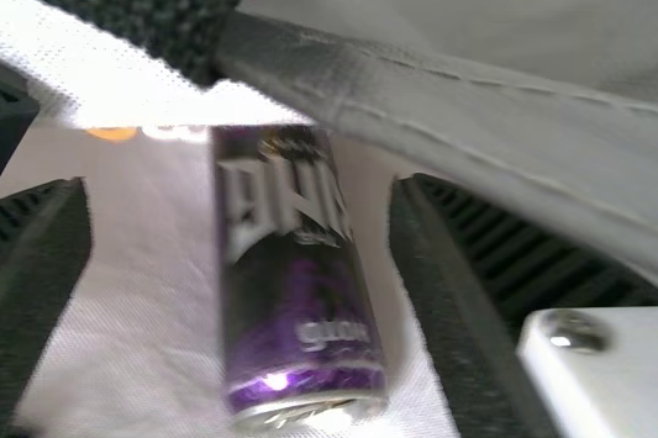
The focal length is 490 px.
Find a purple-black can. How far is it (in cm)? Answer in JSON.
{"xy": [303, 344], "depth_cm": 15.1}
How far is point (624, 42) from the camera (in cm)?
29.1
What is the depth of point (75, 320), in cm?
18.1
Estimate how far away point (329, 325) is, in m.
0.156
